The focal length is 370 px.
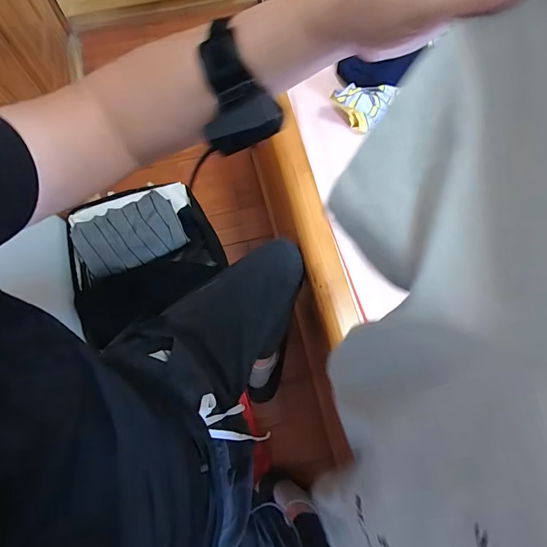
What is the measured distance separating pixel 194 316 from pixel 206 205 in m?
0.735

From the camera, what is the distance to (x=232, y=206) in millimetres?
1296

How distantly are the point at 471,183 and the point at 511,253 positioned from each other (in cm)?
4.2

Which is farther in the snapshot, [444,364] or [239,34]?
[239,34]

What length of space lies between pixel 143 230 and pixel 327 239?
0.516m

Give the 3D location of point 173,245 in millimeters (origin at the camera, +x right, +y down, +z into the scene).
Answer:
(-265, -75, 996)

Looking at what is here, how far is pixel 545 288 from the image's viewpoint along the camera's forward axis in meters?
0.172

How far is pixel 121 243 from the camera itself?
979mm

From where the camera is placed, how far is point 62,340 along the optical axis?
326 mm

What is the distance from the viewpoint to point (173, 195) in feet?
3.431

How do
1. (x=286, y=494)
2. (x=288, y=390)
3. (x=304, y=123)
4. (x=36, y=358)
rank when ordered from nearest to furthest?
(x=36, y=358) < (x=304, y=123) < (x=286, y=494) < (x=288, y=390)

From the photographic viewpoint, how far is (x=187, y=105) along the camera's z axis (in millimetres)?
323

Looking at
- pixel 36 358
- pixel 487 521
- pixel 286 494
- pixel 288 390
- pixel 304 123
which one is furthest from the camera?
pixel 288 390

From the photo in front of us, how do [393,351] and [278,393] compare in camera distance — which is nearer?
[393,351]

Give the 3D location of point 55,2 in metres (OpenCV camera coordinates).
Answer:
(-0.745, -0.927, 1.279)

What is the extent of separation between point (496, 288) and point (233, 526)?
0.461m

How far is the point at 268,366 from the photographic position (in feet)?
3.332

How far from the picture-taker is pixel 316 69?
0.314 meters

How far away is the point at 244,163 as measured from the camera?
124.5 centimetres

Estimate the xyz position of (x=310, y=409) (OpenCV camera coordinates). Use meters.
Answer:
(0.109, 0.407, 1.119)

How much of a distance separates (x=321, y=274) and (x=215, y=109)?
45.7cm

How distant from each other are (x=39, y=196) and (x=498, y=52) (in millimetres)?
321
